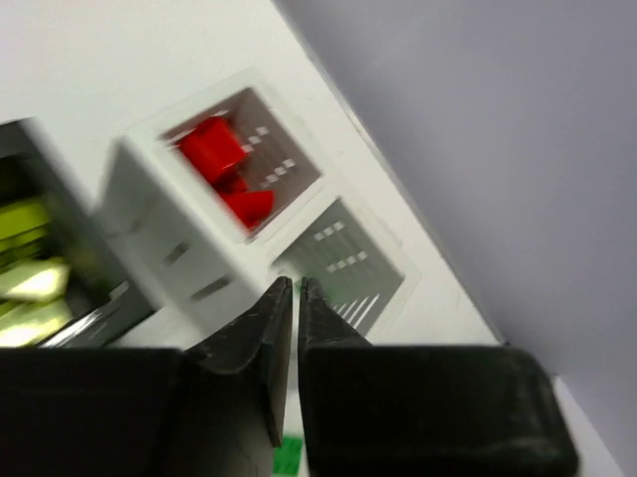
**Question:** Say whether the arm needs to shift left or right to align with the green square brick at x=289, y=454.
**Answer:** The answer is left.

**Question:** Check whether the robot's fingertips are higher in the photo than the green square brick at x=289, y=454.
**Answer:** Yes.

